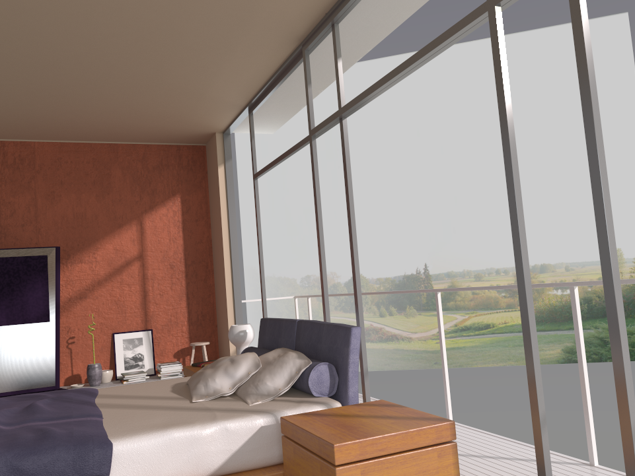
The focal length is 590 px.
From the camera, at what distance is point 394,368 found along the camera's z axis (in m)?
23.2

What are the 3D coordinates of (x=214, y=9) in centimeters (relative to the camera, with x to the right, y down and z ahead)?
(-72, -160, 410)

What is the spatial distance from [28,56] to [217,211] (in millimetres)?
3035

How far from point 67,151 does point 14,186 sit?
71cm

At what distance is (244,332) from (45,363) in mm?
2768

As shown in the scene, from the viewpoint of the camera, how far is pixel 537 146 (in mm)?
22152

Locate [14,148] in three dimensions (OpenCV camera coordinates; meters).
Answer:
(-3.52, -1.04, 6.83)

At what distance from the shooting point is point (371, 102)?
24.1 m

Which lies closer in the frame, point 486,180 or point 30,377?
point 30,377

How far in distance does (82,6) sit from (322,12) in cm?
164

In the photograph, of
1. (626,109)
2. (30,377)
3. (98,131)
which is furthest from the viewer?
(626,109)

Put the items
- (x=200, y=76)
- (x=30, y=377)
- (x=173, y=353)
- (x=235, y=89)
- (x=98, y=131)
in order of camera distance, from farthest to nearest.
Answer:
(x=173, y=353)
(x=98, y=131)
(x=30, y=377)
(x=235, y=89)
(x=200, y=76)

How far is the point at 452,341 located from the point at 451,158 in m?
7.17

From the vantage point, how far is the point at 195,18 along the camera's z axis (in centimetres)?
421

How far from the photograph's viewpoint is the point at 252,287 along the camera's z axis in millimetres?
25161

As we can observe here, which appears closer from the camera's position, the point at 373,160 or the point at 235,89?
the point at 235,89

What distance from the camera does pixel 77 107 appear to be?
19.3 feet

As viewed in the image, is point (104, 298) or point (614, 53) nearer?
point (104, 298)

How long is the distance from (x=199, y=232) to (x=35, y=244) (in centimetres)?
190

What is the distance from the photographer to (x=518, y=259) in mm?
2577

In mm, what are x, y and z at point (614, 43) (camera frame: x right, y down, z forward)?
(10999, -7185, 21582)

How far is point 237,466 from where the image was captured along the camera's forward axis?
9.21 feet

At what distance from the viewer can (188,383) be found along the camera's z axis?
3.85 m
